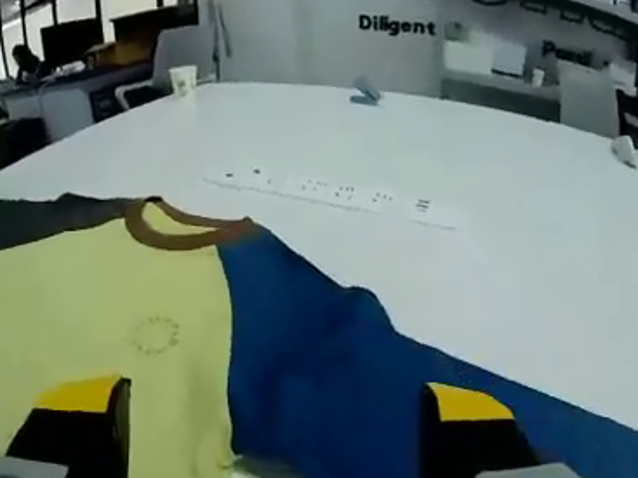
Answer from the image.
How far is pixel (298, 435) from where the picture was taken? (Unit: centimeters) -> about 16.8 cm
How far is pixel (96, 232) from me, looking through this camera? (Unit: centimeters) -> about 32.0 cm
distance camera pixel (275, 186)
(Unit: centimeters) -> about 41.7 cm
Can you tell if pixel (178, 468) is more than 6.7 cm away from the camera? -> yes
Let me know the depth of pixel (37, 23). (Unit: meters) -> about 3.380 m
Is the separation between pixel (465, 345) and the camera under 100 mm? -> no
